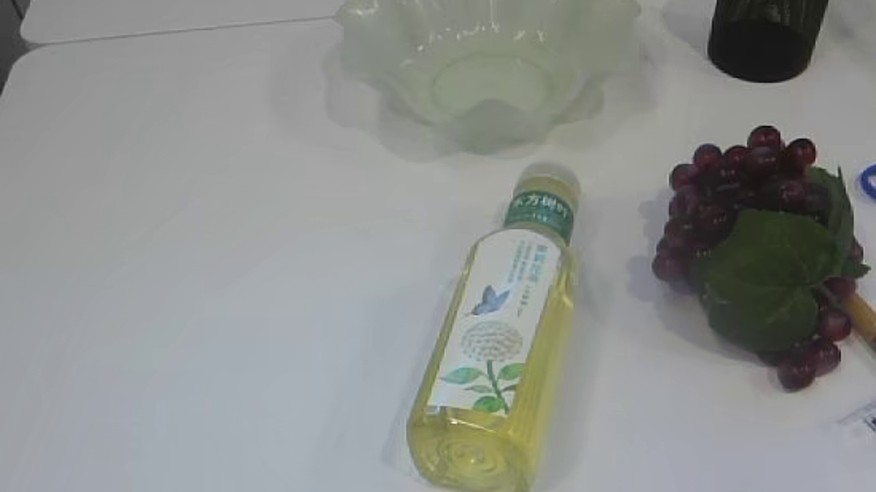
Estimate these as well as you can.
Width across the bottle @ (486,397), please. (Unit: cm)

About 6.2 cm.

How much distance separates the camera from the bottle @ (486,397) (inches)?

About 13.8 in.

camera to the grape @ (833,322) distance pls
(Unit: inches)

About 16.4 in.

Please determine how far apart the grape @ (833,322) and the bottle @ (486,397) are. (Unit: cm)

About 19.7 cm.

